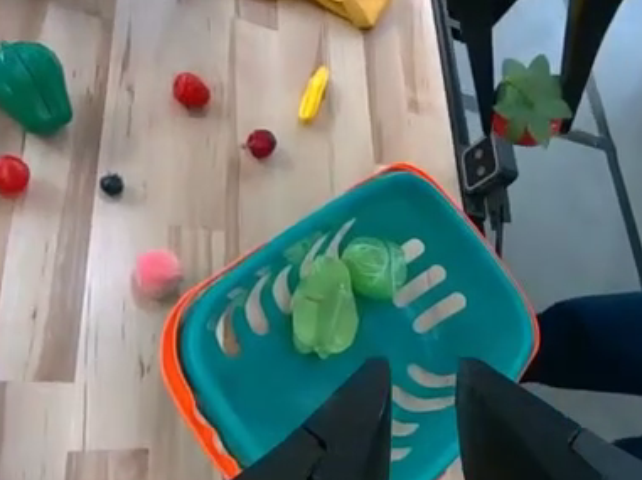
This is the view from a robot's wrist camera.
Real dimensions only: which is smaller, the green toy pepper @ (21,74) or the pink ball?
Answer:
the pink ball
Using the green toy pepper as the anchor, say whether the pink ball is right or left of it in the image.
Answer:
right
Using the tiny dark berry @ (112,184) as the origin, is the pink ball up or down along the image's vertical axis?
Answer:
down
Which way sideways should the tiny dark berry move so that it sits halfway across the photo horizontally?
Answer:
right
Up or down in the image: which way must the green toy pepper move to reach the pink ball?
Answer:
down
